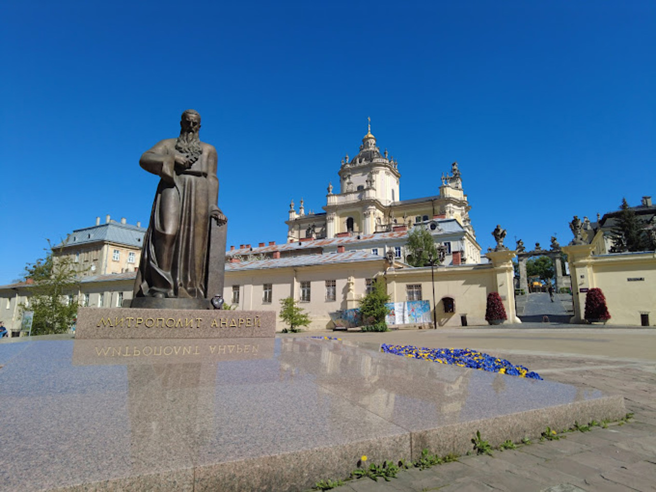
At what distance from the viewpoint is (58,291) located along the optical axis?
54.7ft

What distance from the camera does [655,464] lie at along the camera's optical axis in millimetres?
2697

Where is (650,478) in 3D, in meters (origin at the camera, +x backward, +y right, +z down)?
(-2.43, 2.06, 1.49)

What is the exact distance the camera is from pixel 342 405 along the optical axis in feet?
9.98

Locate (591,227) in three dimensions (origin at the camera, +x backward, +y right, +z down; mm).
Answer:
(-60688, 41985, -2903)

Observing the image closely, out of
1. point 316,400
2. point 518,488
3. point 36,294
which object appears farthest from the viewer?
point 36,294

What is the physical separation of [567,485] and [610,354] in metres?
10.2

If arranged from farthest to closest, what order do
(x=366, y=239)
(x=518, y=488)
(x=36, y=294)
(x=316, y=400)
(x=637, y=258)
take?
(x=366, y=239) > (x=637, y=258) > (x=36, y=294) > (x=316, y=400) > (x=518, y=488)

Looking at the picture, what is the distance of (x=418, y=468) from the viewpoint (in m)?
2.48

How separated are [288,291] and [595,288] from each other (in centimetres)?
2101

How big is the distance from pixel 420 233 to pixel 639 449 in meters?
42.6

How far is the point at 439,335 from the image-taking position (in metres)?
18.2

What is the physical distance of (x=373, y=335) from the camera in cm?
2142

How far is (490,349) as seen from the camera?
453 inches

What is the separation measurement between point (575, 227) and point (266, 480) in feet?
88.7

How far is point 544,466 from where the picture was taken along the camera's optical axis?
8.46 ft

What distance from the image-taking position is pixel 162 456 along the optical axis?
197cm

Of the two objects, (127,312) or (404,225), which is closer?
(127,312)

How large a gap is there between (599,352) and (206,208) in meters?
11.3

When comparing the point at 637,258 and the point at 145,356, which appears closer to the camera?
the point at 145,356

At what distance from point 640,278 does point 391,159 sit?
179 feet

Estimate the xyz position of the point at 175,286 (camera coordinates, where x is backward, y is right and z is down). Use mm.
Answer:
(-6328, -2545, 669)

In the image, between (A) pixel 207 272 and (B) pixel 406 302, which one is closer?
(A) pixel 207 272
